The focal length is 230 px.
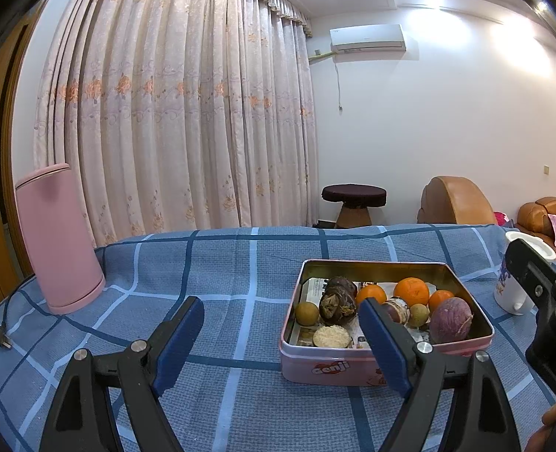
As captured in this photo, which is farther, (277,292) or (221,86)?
(221,86)

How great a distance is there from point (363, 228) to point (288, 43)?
2324 mm

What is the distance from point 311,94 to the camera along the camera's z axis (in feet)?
7.13

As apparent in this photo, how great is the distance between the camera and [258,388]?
0.516 feet

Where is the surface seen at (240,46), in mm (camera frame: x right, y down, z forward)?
(-271, -1295, 1239)

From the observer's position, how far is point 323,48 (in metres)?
1.99

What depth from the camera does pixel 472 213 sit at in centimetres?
86.5

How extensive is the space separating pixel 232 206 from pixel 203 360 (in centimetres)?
126.4

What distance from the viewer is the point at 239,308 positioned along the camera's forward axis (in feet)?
0.86

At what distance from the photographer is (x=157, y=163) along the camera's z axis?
103.9 centimetres

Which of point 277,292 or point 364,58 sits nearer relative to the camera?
point 277,292

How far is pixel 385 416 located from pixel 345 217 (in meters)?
2.02

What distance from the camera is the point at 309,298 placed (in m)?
0.27

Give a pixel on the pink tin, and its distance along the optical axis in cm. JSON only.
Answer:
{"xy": [352, 368], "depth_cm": 14.4}

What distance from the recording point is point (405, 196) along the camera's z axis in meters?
2.20

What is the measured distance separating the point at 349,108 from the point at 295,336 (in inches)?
99.90

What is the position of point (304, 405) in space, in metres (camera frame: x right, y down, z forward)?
(0.021, 0.142, 0.139)

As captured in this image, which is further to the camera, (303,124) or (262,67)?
(303,124)
